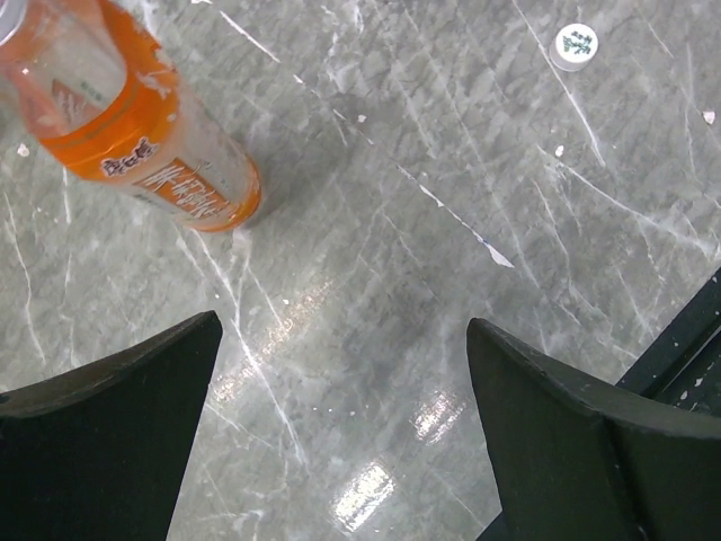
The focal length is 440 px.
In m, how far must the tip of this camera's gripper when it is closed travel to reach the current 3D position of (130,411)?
0.07

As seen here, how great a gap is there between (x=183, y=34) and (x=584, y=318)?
36.0 cm

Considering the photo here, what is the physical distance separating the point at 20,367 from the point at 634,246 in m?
0.45

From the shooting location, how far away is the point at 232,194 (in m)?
0.26

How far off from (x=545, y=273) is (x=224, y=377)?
0.24 metres

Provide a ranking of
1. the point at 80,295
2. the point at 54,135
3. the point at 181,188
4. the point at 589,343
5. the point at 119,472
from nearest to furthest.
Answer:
the point at 119,472 → the point at 54,135 → the point at 181,188 → the point at 589,343 → the point at 80,295

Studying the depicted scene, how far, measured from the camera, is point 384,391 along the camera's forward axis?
0.997 ft

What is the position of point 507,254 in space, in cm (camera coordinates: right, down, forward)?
(10.3, -1.3, 30.7)

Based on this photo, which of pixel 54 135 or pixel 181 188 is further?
pixel 181 188

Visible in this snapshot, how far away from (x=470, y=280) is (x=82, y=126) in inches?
9.47

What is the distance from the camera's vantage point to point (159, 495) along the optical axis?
108 mm

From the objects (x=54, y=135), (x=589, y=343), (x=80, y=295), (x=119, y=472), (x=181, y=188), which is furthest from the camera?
(x=80, y=295)

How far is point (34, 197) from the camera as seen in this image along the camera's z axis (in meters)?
0.33

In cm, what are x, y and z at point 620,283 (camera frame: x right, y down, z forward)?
(18.0, 0.7, 30.1)

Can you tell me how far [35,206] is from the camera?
32.7cm

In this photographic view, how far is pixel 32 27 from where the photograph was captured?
0.12m

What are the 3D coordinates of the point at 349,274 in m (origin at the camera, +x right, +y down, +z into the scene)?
(-0.006, 0.001, 0.311)

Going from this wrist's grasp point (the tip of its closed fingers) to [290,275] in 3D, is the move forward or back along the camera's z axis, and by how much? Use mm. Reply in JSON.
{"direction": "forward", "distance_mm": 164}

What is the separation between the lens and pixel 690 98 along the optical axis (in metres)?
0.31

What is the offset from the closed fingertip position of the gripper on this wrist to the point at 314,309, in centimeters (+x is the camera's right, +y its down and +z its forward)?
(-2.5, 0.8, 16.1)

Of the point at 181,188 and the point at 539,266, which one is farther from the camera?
the point at 539,266

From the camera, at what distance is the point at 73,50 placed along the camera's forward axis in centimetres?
13.1

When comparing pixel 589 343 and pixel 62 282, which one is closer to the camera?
pixel 589 343

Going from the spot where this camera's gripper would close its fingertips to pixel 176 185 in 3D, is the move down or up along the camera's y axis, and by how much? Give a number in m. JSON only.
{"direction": "up", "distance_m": 0.058}

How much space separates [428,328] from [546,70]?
8.04 inches

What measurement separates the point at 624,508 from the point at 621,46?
1.154 ft

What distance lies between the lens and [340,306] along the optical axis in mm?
310
